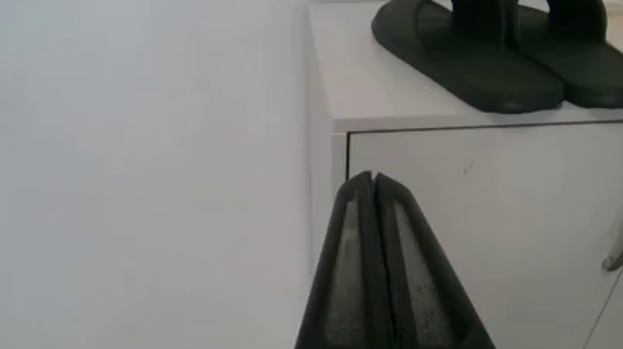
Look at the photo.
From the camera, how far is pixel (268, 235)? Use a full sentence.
The depth at pixel (268, 235) is 80.5 cm.
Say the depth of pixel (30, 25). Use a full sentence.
The range from the camera to pixel (30, 25) is 62.7 cm.
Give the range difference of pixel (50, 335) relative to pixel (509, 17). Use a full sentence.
Behind pixel (509, 17), at a greater camera distance, sits pixel (50, 335), by 44.1 cm.
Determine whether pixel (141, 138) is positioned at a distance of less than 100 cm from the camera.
Yes.
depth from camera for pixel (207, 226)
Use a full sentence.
Pixel (207, 226) appears at a camera distance of 78.7 cm.
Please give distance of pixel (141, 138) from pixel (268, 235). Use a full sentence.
As the crow flies, pixel (141, 138) to pixel (268, 235) is 24.1 cm.
